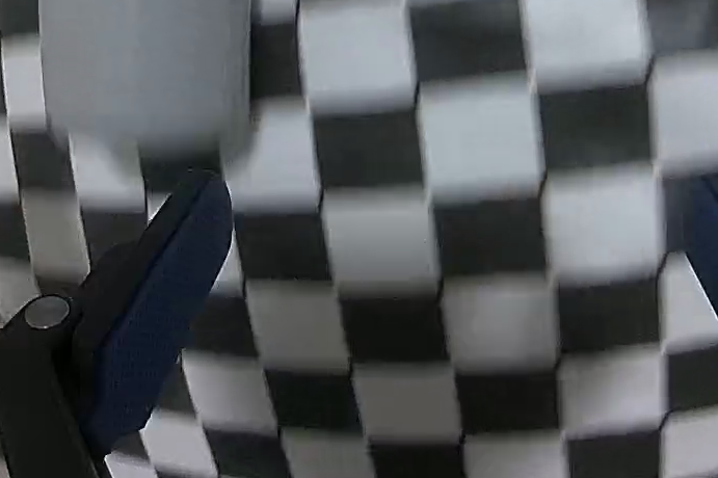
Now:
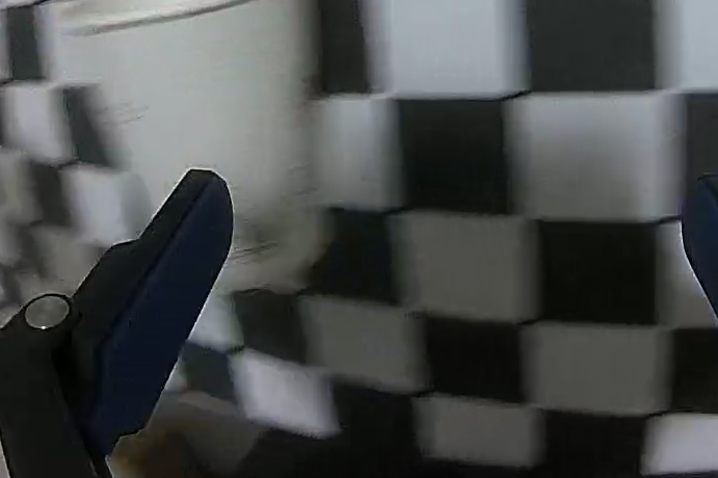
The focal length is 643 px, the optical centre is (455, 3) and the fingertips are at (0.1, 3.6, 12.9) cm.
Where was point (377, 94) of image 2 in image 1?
[252, 358]
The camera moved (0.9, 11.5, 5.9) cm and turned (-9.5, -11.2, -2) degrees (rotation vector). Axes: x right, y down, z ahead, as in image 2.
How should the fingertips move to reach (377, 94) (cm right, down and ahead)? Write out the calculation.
In image 1: (252, 358)
Lens distortion: too large to triangulate
Estimated depth ≈ 22.7 cm
Right of the camera = (x - centre x) · depth / focal length = (377 - 455) · 22.7 / 643 = -2.8 cm
Down from the camera = (y - centre y) · depth / focal length = (94 - 3) · 22.7 / 643 = 3.2 cm
Offset = (right, down, depth) - fingertips = (-2.8, 3.2, 22.7) - (0.1, 3.6, 12.9) = (-2.9, -0.4, 9.8) cm
Between the fingers? no
